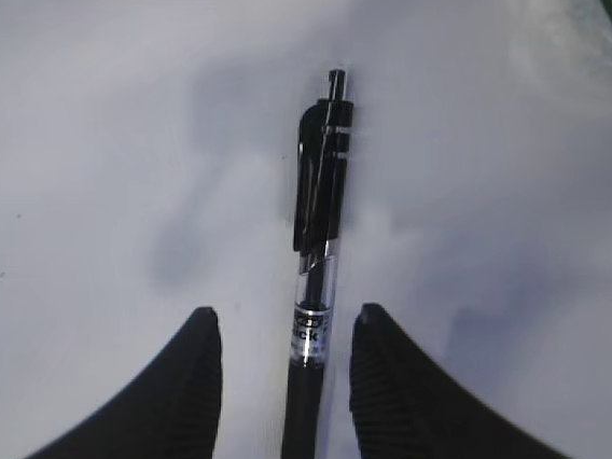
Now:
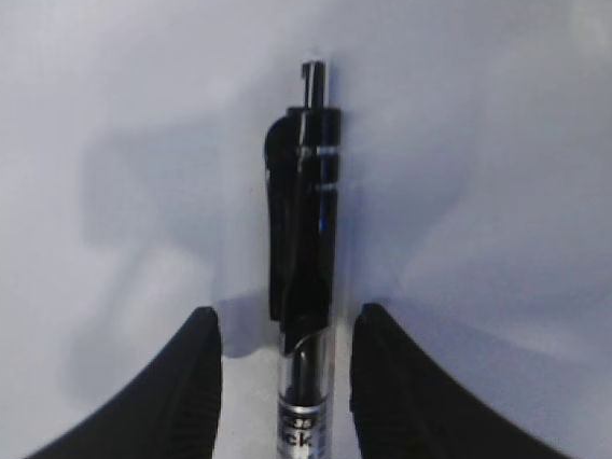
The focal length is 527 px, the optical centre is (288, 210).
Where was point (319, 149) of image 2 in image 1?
[337, 128]
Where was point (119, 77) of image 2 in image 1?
[198, 70]
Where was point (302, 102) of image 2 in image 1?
[328, 96]
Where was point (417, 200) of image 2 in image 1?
[402, 171]
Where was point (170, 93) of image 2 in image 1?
[234, 84]
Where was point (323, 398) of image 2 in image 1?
[327, 308]
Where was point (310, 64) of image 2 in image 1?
[336, 71]
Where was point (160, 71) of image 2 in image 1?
[228, 68]
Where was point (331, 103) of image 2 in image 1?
[347, 99]
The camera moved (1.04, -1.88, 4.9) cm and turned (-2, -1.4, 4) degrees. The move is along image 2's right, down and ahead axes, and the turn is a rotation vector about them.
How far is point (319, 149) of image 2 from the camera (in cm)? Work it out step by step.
Same point in image 1: (337, 128)
Lens distortion: small
Without the rotation = (337, 128) rotated by (2, 1.4, -4) degrees = (344, 105)
Shift in y = 105 - 149 = -44 px
Pixels from centre = 105 - 210 = -105 px
Depth = (focal length × move down - pixels from centre × move ahead) / shift = (527 × (-1.88) - (-105) × 4.9) / (-44) = (-990.76 - (-514.5)) / (-44) = -476.26 / (-44) = 10.8 cm
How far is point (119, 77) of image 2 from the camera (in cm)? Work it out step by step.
Same point in image 1: (198, 70)
Lens distortion: small
Without the rotation = (198, 70) rotated by (2, 1.4, -4) degrees = (200, 57)
Shift in x = 200 - 119 = 81 px
Pixels from centre = 200 - 288 = -88 px
Depth = (focal length × move right - pixels from centre × move ahead) / shift = (527 × 1.04 - (-88) × 4.9) / 81 = (548.08 - (-431.2)) / 81 = 979.28 / 81 = 12.1 cm
